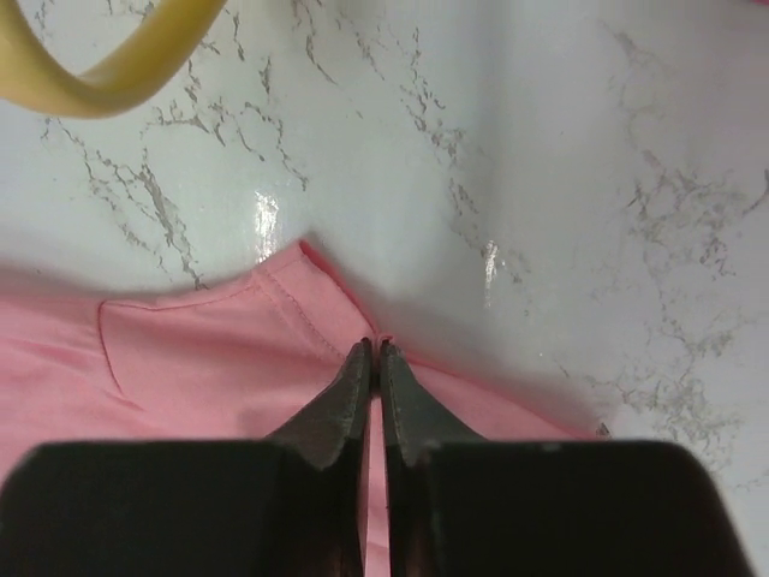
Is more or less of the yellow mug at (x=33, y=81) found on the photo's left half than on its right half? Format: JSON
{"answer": "more"}
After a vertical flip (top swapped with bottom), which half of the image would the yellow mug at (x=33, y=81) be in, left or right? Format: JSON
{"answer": "left"}
